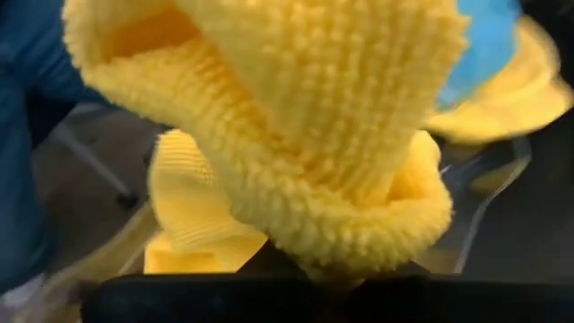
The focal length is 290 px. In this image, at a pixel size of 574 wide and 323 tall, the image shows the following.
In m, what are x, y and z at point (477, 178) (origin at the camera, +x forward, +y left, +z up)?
(0.292, -0.191, -0.014)

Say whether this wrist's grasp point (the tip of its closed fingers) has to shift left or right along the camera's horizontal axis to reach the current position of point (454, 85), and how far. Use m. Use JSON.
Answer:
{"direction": "right", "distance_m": 0.161}

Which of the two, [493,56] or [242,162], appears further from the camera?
[493,56]

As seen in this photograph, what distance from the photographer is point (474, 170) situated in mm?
295

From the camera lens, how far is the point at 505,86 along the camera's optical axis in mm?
318

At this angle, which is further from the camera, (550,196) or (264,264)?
(550,196)

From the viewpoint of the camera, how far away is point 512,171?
300 millimetres

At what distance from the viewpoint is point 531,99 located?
12.47 inches

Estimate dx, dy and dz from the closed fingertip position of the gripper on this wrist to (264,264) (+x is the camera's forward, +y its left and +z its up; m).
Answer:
(-0.047, 0.016, -0.003)

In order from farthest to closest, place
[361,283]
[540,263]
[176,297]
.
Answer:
1. [540,263]
2. [361,283]
3. [176,297]

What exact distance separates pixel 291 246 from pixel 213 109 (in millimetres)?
36

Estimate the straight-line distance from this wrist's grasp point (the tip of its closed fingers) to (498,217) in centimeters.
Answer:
25.7

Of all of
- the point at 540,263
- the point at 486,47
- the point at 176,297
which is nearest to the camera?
the point at 176,297

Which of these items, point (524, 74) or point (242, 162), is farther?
point (524, 74)

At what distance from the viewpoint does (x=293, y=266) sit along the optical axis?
62 millimetres

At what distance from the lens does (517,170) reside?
11.85 inches

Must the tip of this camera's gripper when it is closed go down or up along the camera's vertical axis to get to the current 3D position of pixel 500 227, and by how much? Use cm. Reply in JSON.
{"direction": "down", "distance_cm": 4.2}

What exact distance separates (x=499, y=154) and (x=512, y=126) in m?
0.031

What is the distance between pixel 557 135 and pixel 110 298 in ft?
1.434

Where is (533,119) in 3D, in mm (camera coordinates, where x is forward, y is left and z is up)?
(309, -262, 48)

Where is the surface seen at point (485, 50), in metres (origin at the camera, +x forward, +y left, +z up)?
(0.308, -0.211, 0.121)

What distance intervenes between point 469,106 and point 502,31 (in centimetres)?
10.7

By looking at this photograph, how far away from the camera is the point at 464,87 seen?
0.995 feet

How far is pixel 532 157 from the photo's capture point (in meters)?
0.310

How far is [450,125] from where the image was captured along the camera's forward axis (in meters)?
0.295

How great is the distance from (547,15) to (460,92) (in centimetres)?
22.2
